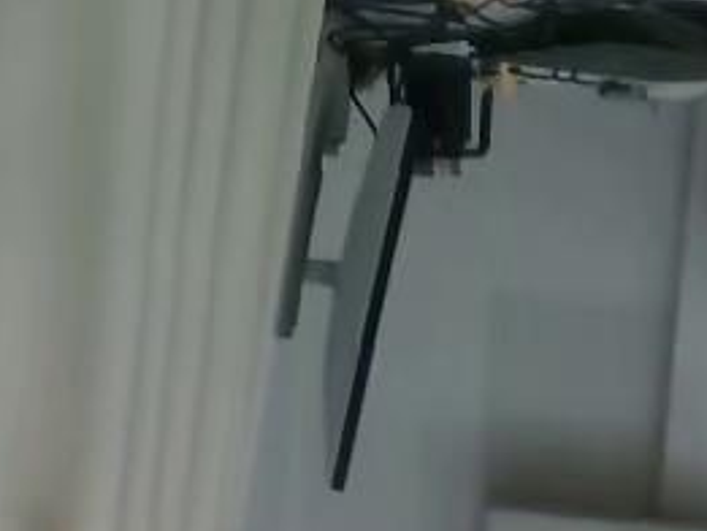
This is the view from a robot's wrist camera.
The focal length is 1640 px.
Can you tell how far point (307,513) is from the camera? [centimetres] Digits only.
247
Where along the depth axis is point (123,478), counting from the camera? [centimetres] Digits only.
68
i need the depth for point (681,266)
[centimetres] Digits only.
247
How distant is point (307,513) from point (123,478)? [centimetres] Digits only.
181
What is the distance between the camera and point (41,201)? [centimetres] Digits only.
66
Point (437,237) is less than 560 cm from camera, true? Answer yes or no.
Yes.
